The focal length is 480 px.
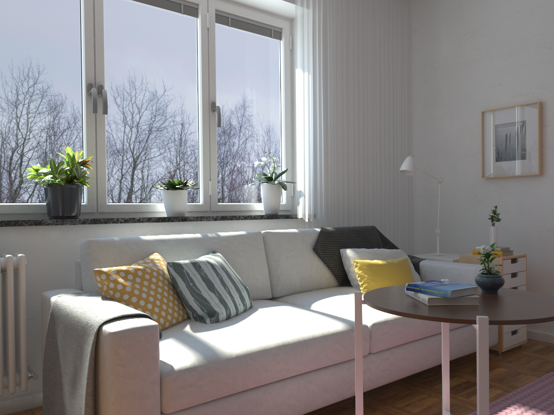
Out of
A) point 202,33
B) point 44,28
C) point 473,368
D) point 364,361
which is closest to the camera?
point 364,361

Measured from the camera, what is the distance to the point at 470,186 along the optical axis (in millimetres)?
3874

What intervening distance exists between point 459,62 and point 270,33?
158 cm

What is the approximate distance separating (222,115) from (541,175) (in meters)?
2.32

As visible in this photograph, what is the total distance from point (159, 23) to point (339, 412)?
254 cm

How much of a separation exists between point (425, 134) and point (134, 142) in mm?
2510

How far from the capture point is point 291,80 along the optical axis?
3729 millimetres

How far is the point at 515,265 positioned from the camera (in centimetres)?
321

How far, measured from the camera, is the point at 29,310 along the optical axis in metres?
2.38

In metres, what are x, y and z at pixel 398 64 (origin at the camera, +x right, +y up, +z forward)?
(1.03, 1.29, 4.07)

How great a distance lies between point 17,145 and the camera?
8.45 ft

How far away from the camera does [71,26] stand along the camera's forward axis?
9.00 ft

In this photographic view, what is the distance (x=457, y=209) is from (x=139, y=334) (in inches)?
123

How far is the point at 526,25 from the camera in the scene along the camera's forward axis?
3.51 m

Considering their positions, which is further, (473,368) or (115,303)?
(473,368)

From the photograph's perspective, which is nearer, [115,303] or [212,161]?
[115,303]

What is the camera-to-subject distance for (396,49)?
13.2 feet

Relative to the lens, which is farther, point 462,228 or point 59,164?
point 462,228

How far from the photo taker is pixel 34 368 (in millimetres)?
2395

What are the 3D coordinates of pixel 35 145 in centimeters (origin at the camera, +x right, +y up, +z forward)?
(-132, 39, 263)

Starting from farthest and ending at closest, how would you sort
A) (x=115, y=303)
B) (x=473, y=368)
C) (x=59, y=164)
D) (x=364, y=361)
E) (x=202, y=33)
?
(x=202, y=33), (x=473, y=368), (x=59, y=164), (x=364, y=361), (x=115, y=303)

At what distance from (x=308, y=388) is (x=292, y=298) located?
2.76ft

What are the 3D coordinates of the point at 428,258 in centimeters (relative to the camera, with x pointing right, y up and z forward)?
(112, -32, 355)
